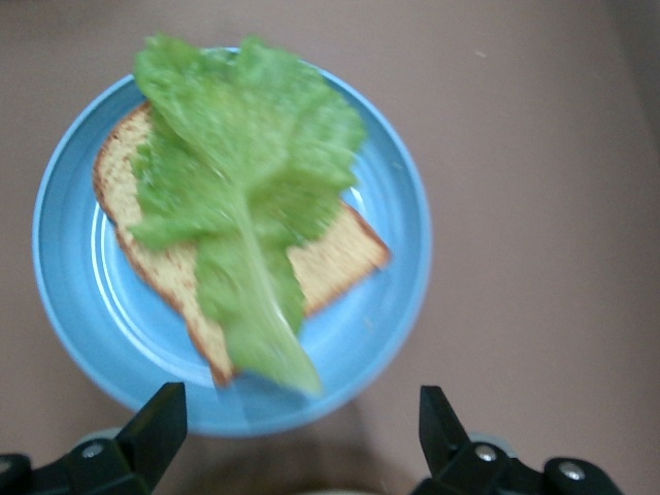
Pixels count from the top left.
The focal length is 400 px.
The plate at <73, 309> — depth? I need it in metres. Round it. 0.19 m
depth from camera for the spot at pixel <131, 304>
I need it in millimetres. 203 mm
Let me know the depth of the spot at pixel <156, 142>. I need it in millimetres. 188 mm
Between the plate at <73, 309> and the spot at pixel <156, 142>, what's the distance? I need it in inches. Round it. 4 in
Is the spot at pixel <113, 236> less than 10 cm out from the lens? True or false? False
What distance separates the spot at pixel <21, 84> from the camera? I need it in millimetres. 211 mm
